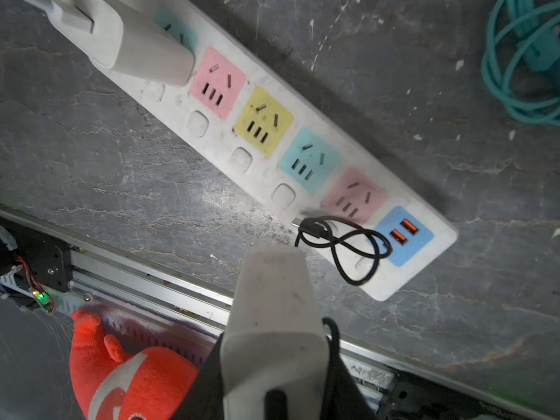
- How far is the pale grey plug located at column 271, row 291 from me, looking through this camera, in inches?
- 3.4 in
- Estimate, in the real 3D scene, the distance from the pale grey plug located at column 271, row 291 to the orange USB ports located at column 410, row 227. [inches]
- 5.1 in
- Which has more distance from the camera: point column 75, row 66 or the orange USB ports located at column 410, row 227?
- point column 75, row 66
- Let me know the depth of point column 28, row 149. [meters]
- 0.262 m
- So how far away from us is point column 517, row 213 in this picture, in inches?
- 7.1 in
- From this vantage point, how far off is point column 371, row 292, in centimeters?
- 19.2 cm
